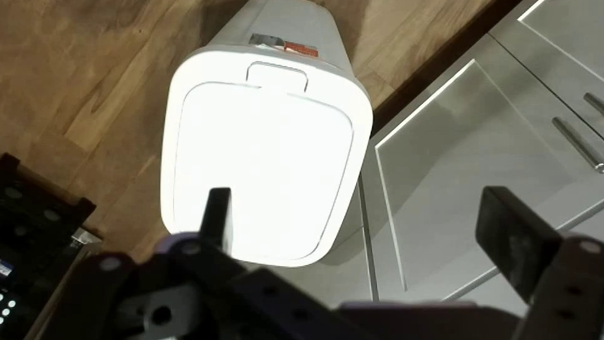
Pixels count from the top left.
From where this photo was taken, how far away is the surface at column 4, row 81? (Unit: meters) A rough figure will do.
Approx. 1.30 meters.

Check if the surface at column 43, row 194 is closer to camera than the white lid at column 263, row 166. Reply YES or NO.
NO.

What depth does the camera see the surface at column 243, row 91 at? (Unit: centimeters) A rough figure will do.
Approx. 66 centimeters.

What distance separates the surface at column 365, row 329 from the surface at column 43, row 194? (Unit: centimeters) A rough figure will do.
Approx. 165 centimeters.

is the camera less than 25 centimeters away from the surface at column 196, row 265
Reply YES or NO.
YES.

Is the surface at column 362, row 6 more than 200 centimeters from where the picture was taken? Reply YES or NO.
NO.

